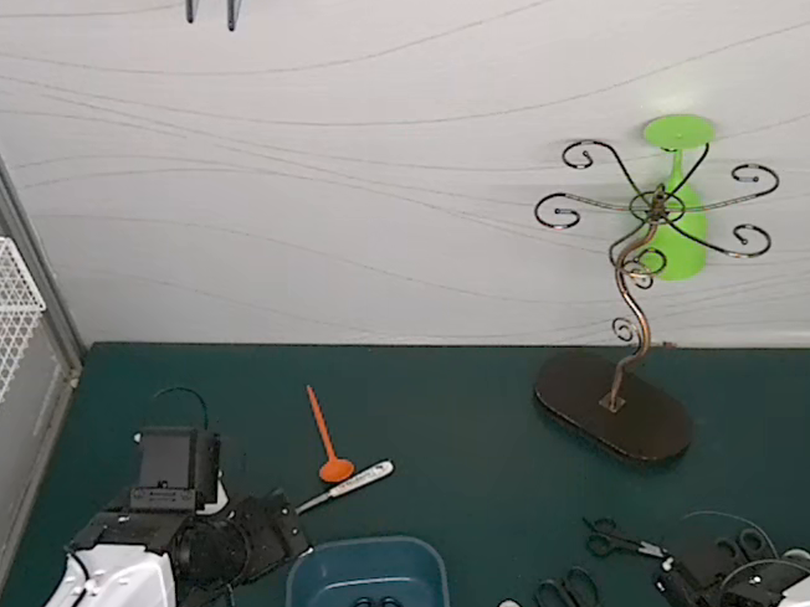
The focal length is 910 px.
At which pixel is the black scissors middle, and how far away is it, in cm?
(572, 602), 98.6 cm
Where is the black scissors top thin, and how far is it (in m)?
(606, 536), 1.044 m
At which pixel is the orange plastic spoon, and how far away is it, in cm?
(338, 468), 111.1 cm
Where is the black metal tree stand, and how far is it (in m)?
(627, 410), 1.151 m
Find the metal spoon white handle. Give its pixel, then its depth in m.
(374, 474), 1.096 m
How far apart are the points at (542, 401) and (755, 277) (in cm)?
32.9
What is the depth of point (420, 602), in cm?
98.3
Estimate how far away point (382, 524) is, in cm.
108.5
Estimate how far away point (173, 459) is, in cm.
70.3
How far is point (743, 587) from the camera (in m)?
0.695
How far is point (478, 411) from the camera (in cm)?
117.0
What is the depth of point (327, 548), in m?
0.958
